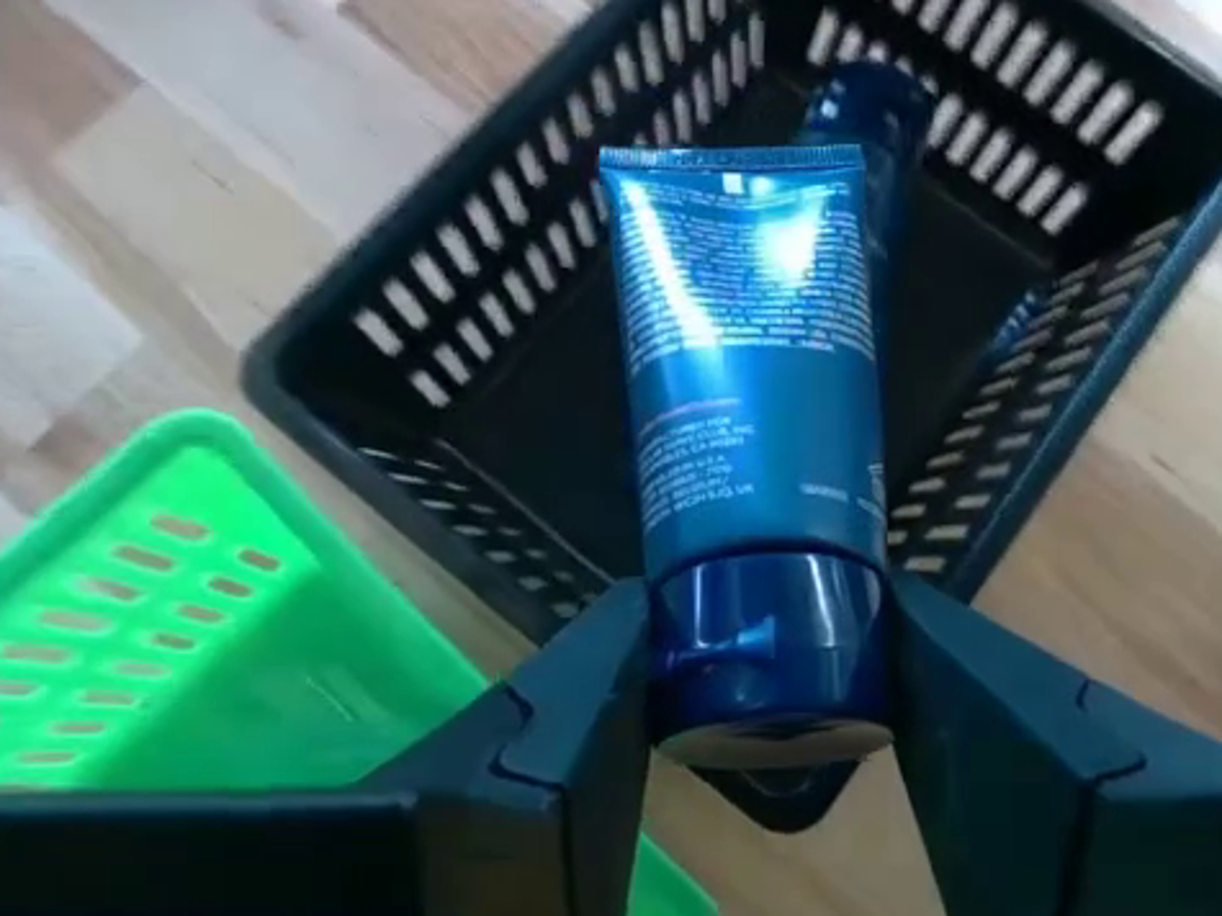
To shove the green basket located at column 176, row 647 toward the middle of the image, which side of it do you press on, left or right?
Left

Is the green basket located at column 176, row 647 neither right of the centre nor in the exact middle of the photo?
Yes

